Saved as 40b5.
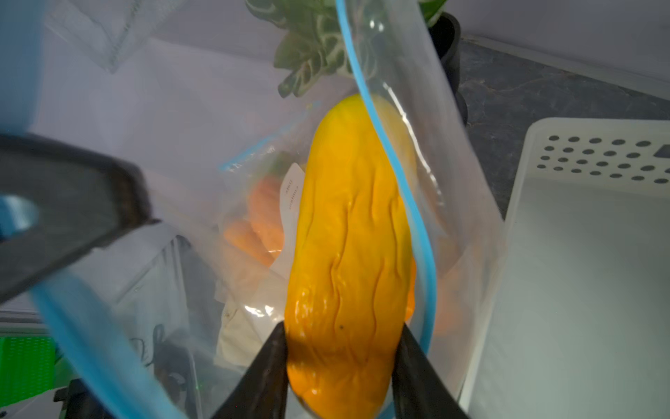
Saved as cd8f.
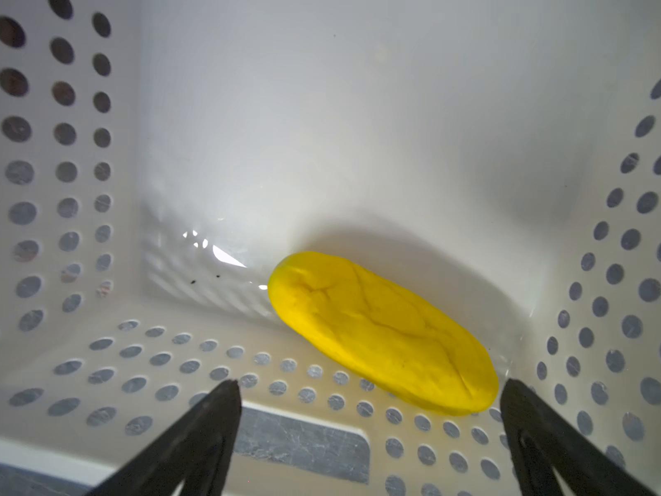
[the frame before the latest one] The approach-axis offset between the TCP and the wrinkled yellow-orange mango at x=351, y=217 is 1.3 centimetres.
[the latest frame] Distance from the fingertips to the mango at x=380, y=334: 3.8 centimetres.
